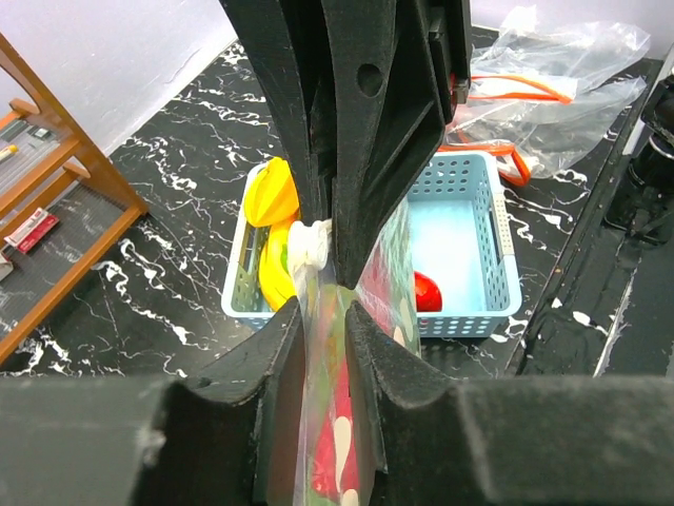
* **depth margin the spot at (144, 181) over the spot at (670, 195):** 0.17 m
* **the spot at (436, 171) range from camera:** 0.51 m
* **est. distance the spot at (57, 303) to the spot at (606, 198):** 0.74 m
